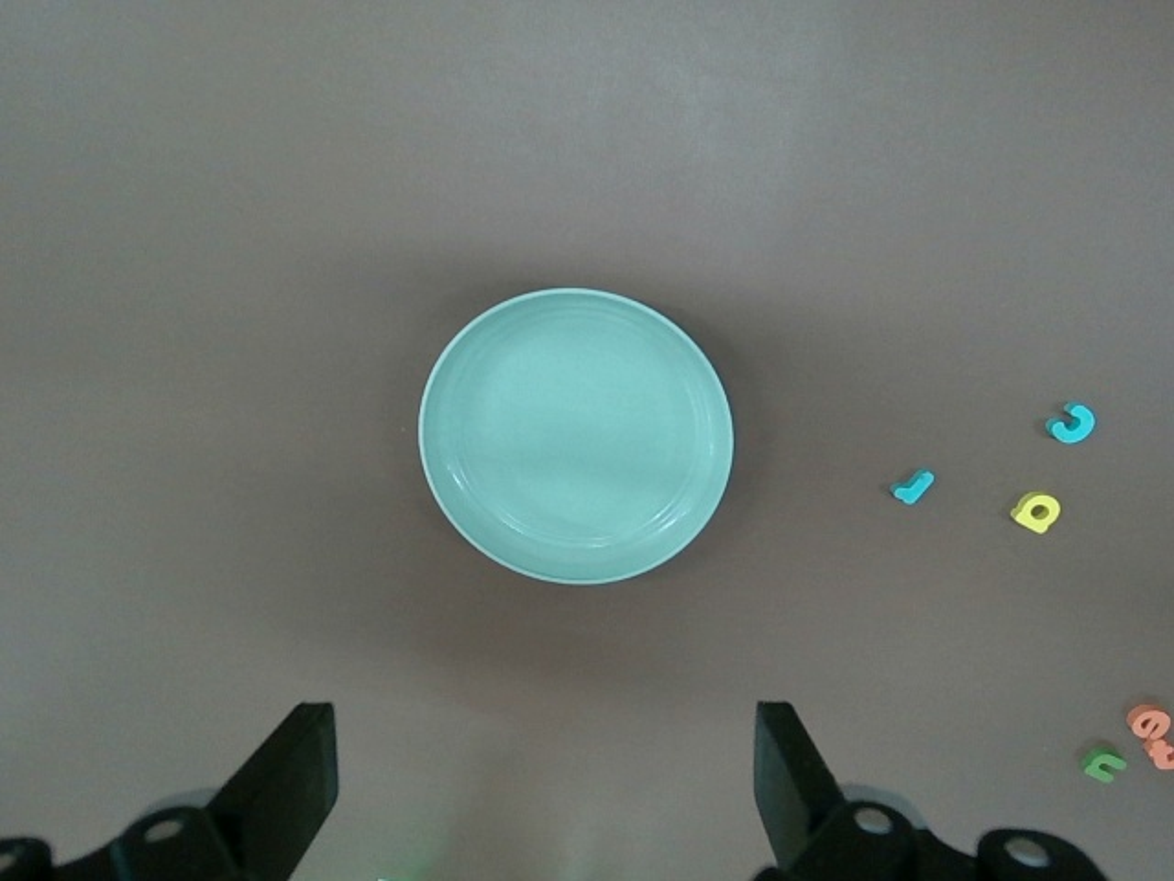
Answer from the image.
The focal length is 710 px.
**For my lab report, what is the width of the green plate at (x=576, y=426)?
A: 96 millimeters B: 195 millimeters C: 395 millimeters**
B: 195 millimeters

